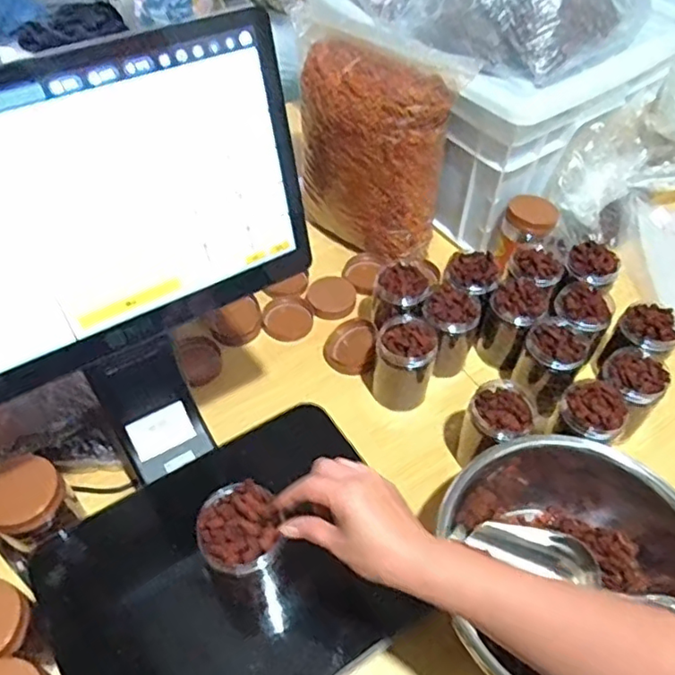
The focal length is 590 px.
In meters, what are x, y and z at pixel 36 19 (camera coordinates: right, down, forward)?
(-1.070, -1.130, 2.104)

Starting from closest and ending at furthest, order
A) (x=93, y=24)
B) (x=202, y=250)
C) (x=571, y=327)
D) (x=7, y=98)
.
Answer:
(x=7, y=98), (x=202, y=250), (x=571, y=327), (x=93, y=24)

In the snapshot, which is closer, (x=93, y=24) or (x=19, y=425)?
(x=19, y=425)

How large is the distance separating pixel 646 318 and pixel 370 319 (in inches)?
15.04

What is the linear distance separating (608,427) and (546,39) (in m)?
0.547

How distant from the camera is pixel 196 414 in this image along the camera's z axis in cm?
73.1

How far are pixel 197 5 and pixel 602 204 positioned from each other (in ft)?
6.688

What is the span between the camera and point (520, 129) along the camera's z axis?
843mm

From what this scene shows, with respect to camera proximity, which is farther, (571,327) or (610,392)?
(571,327)

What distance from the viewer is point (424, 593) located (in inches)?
17.08

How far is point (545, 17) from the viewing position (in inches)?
32.66

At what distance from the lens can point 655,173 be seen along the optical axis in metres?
1.102

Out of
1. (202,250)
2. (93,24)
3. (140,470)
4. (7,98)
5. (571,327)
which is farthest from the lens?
(93,24)

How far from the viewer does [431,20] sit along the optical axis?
2.856ft

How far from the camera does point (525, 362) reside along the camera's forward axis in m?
0.815

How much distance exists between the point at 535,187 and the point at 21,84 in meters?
0.783

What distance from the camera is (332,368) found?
0.882m

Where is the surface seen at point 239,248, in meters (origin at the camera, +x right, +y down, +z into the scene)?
(-0.089, -0.081, 0.539)

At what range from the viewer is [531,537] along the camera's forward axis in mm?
682

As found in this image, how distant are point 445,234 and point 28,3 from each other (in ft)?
6.440

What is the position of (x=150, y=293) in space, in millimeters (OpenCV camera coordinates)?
(-161, -38, 512)

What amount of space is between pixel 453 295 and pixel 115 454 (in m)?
0.500

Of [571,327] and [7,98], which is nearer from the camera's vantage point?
[7,98]
